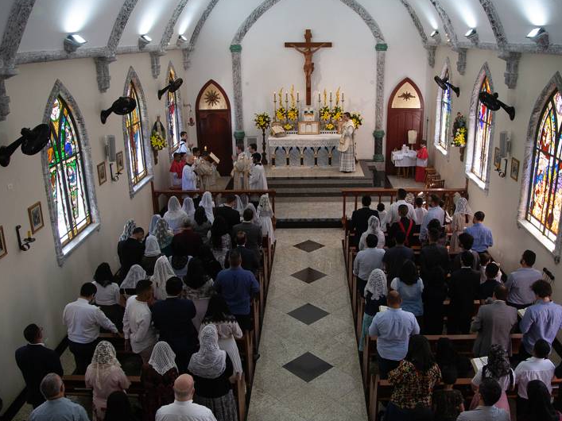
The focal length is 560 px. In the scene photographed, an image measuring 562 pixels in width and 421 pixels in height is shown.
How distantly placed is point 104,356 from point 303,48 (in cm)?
1377

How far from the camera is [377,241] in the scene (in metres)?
8.17

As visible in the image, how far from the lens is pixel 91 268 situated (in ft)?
31.8

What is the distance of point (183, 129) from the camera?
17.5 meters

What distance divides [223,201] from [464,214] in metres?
5.74

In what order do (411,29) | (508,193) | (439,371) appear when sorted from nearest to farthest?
1. (439,371)
2. (508,193)
3. (411,29)

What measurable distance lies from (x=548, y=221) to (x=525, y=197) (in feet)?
3.06

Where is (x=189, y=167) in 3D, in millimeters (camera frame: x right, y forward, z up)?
(-2127, 13114, 1011)

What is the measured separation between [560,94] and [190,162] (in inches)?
328

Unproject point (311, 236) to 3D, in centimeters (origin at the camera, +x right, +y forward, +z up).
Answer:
(70, 1285, -60)

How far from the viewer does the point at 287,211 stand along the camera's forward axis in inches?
561

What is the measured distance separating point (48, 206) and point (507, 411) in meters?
6.69

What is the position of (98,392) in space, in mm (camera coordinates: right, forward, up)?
(-1752, 5436, -1745)

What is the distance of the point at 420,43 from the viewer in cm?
1701

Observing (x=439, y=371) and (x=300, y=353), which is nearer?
(x=439, y=371)

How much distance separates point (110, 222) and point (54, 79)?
2.96 m

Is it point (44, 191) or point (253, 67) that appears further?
point (253, 67)

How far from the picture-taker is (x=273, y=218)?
12.2 metres

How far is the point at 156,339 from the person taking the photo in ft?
21.4

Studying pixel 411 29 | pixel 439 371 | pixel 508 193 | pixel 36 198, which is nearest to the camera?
pixel 439 371

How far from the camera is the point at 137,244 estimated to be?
8161 millimetres

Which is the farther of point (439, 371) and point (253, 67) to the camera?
point (253, 67)

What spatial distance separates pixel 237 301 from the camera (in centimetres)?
721
